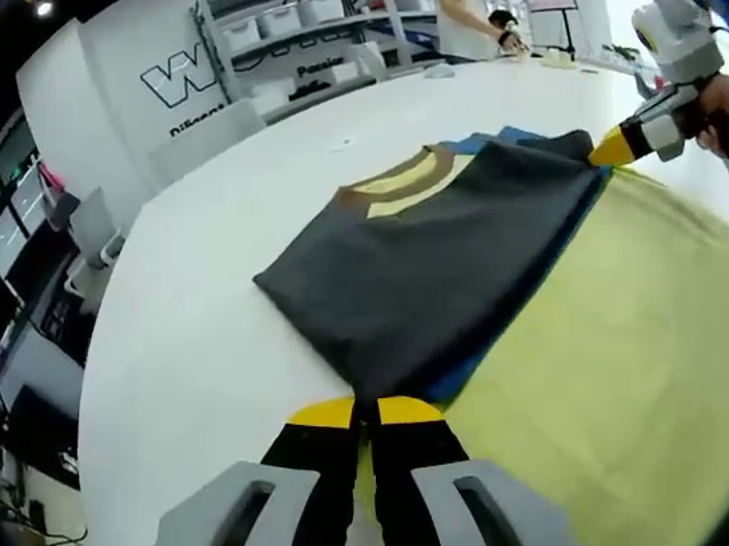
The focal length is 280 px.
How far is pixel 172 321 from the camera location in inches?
8.44

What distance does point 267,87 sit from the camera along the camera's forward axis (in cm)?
175.2

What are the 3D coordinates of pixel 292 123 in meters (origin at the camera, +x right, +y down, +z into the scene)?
(-0.213, -0.445, 0.737)

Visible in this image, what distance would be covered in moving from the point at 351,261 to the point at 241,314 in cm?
9.1

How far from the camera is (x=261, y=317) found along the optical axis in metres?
0.186

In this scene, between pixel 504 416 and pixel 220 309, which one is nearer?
pixel 504 416

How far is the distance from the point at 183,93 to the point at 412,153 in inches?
97.91

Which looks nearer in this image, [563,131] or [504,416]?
[504,416]

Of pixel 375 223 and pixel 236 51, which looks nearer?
pixel 375 223

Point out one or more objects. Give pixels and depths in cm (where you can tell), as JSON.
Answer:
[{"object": "white counter", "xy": [220, 337], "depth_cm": 18.3}, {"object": "tan collar", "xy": [416, 189], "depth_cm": 24.4}, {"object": "pale yellow flat template sheet", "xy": [621, 350]}]

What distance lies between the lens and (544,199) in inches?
6.89

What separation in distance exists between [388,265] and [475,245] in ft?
0.181

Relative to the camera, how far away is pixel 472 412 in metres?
0.106

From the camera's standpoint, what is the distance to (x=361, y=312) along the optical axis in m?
0.149

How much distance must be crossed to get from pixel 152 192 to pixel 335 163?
2300mm

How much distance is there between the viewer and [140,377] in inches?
6.86

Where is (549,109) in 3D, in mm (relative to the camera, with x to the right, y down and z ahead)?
(324, -282, 352)

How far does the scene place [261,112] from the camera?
1.655m
